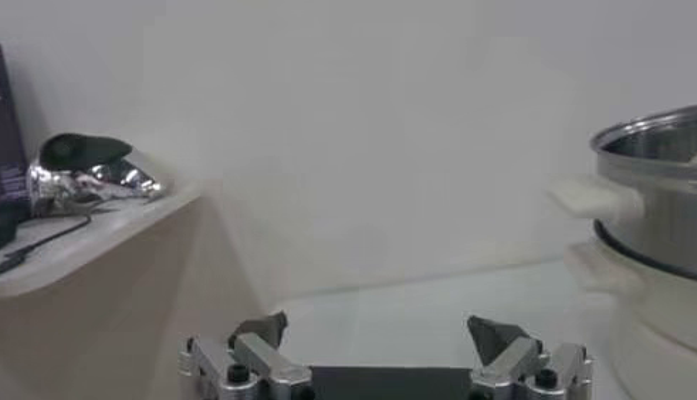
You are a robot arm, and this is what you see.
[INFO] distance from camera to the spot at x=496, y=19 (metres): 0.612
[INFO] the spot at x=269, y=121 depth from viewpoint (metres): 0.673
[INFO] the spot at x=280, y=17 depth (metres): 0.641
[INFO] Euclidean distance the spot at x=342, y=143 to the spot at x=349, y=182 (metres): 0.056
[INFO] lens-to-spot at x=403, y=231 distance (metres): 0.689
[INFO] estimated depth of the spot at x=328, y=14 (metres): 0.634
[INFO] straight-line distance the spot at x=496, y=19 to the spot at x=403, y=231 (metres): 0.316
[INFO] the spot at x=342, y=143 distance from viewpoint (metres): 0.670
